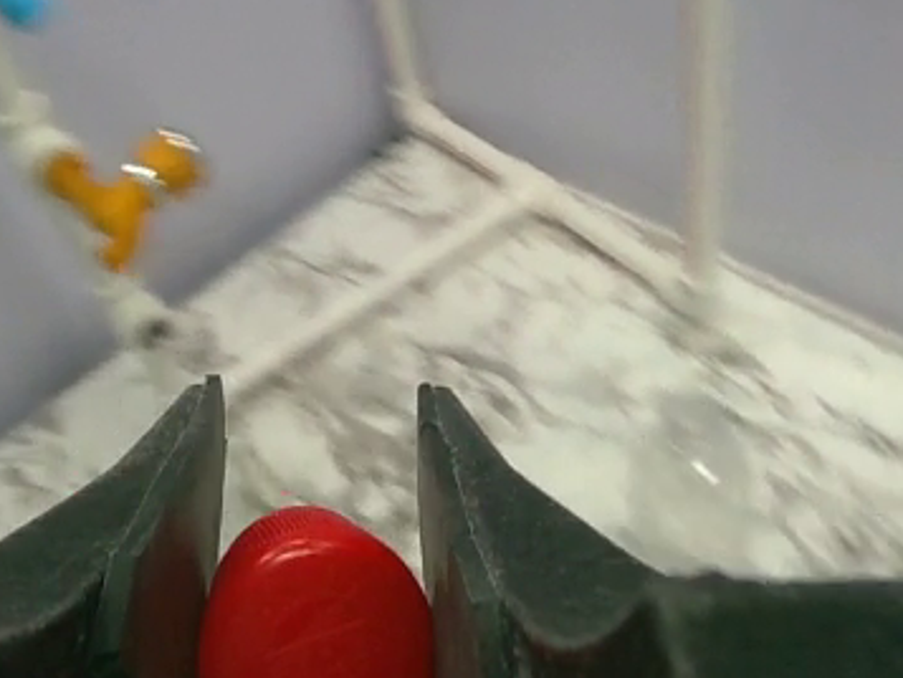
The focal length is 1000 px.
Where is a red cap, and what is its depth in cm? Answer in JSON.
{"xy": [319, 633], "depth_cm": 11.3}
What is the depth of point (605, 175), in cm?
89.5
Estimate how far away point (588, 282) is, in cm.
83.4
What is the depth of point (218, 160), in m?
0.91
